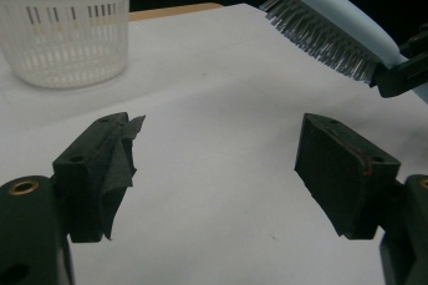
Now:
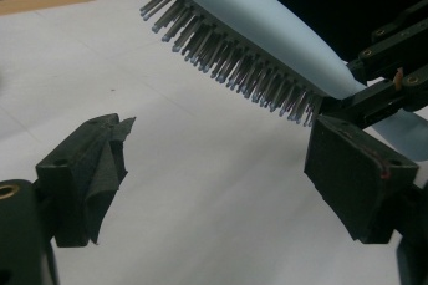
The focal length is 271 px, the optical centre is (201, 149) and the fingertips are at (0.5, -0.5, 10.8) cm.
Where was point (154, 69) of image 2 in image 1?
[235, 61]
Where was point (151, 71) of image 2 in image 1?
[232, 63]
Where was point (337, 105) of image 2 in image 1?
[386, 72]
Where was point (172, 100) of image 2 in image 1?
[249, 83]
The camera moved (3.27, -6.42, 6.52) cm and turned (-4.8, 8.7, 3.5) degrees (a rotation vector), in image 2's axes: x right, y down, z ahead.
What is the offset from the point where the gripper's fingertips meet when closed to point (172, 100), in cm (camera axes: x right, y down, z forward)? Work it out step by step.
In image 1: (249, 83)
Lens distortion: small
Corrected for the turn = (249, 83) rotated by (4.8, -8.7, -3.5) degrees = (203, 58)
Disparity in y = 58 − 100 = -42 px
Pixels from centre = 58 − 149 = -91 px
Depth = (focal length × move down − pixels from centre × move ahead) ÷ disparity = (271 × (-6.42) − (-91) × 6.52) ÷ (-42) = (-1739.82 − (-593.32)) ÷ (-42) = -1146.5 ÷ (-42) = 27.3 cm
Right of the camera = (x − centre x) × depth ÷ focal length = (172 − 201) × 27.3 ÷ 271 = -2.9 cm
Down from the camera = (y − centre y) × depth ÷ focal length = (100 − 149) × 27.3 ÷ 271 = -4.9 cm
From the fingertips = (right, down, depth) − fingertips = (-2.9, -4.9, 27.3) − (0.5, -0.5, 10.8) = (-3.4, -4.4, 16.5) cm
Is that point where the fingertips would close? no
